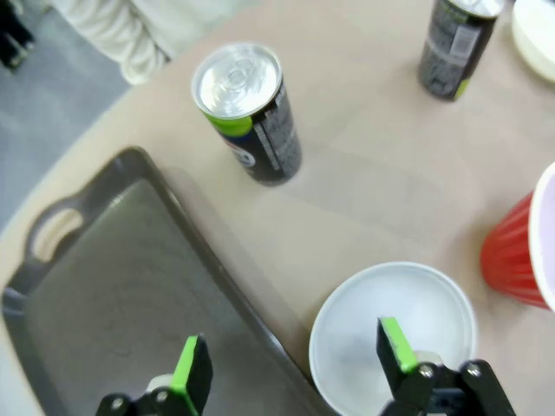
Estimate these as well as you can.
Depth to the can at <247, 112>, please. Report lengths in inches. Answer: 6
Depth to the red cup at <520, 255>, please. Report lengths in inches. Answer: 6
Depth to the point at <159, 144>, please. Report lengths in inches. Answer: 11
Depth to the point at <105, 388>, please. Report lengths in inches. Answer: 9
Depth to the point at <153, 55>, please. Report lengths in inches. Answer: 14
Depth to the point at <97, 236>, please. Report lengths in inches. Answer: 10
